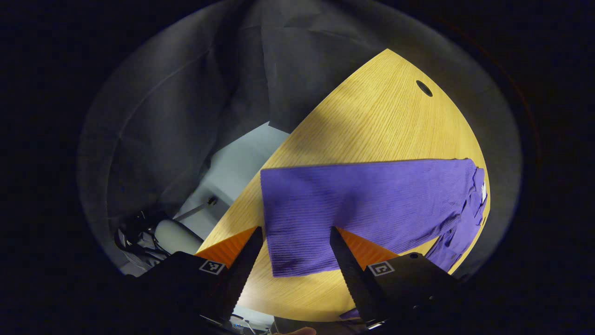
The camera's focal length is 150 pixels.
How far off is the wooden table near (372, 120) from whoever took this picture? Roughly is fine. I'd say 180 mm.
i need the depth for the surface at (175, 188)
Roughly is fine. Roughly 477 mm from the viewpoint.
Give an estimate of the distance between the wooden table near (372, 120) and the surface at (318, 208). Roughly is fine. It comes to 152 mm.
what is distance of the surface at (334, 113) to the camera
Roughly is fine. About 175 mm.
